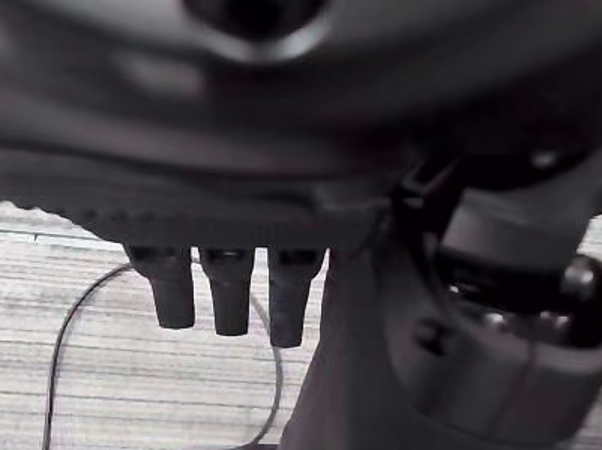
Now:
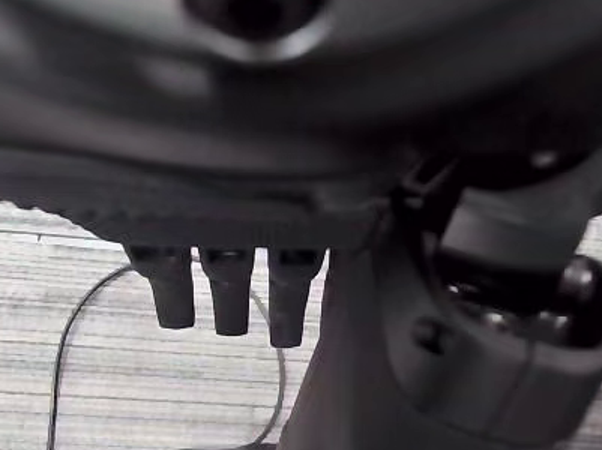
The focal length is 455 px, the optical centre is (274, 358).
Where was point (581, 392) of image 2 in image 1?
[583, 392]
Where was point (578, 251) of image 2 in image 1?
[579, 250]
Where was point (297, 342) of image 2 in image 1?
[297, 343]
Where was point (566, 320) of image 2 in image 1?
[567, 320]
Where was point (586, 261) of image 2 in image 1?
[587, 261]
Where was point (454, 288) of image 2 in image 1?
[454, 288]
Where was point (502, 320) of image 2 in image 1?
[502, 320]
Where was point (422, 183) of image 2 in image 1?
on the gripper
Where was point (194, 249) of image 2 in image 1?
on the gripper
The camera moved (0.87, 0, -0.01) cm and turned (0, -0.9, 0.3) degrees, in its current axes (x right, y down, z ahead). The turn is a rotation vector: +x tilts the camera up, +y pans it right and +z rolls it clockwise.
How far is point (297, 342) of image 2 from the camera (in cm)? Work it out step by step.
Same point in image 1: (297, 343)
Lens distortion: small
Without the rotation = (297, 343) rotated by (0, 0.9, -0.3) degrees = (304, 343)
Shift in x = 304 - 297 = 7 px, too small to triangulate
Depth ≈ 60.0 cm
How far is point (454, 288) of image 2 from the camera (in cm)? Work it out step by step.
Same point in image 1: (454, 288)
Lens distortion: small
Without the rotation = (454, 288) rotated by (0, 0.9, -0.3) degrees = (462, 287)
Shift in x = 462 - 454 = 8 px, too small to triangulate
Depth ≈ 58.2 cm
